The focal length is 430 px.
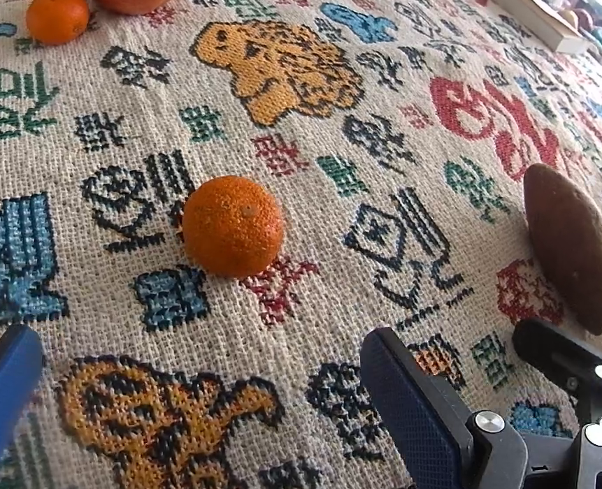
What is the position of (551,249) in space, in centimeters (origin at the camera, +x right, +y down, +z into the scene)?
(12.2, 0.5, 18.3)

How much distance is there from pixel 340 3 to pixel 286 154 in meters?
0.185

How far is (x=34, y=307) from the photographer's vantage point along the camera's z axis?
0.364 ft

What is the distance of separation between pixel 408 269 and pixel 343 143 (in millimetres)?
67

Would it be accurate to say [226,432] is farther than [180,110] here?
No

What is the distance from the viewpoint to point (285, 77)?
208mm

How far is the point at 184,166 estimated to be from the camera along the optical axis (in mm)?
157

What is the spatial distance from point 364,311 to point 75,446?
10.1 centimetres

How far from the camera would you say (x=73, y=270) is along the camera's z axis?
0.122m

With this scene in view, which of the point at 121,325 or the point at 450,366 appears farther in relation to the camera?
the point at 450,366

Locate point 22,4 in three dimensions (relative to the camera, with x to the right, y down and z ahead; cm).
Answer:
(-16.1, -14.7, 19.1)

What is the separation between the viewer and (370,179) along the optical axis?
0.186 m

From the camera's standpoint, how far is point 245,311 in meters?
0.133

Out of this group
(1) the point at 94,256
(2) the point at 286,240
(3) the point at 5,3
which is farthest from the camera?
(3) the point at 5,3

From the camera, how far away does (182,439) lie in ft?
0.352

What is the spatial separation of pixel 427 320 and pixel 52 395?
128 mm

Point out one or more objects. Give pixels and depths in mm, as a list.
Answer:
- smaller mandarin [56, 16]: 164 mm

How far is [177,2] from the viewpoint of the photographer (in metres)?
0.229
